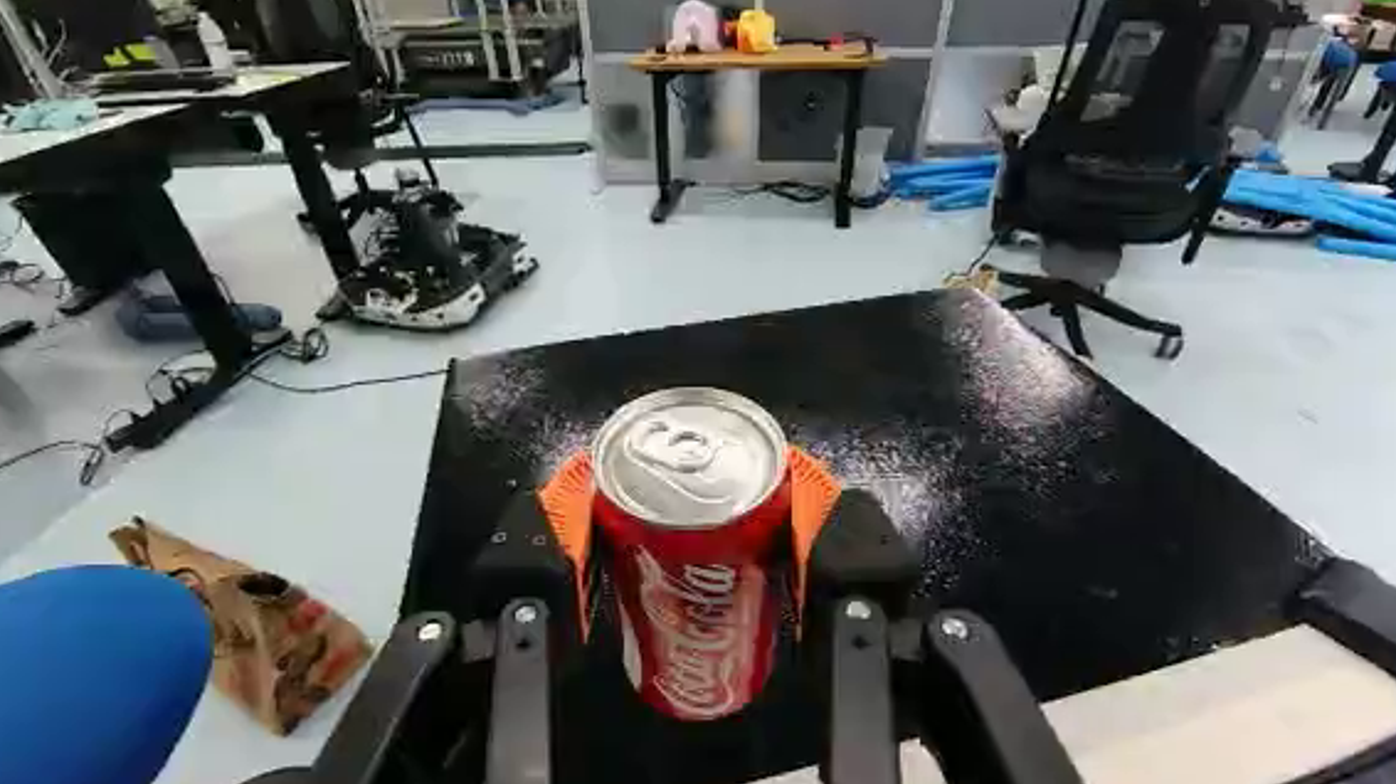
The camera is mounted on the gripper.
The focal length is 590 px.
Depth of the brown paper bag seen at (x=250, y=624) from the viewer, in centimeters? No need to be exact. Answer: 90 cm
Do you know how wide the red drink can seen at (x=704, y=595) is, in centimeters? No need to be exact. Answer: 4 cm
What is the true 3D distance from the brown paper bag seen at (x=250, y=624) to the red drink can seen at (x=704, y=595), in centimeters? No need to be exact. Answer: 106 cm
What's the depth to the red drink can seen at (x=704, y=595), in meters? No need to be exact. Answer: 0.16 m
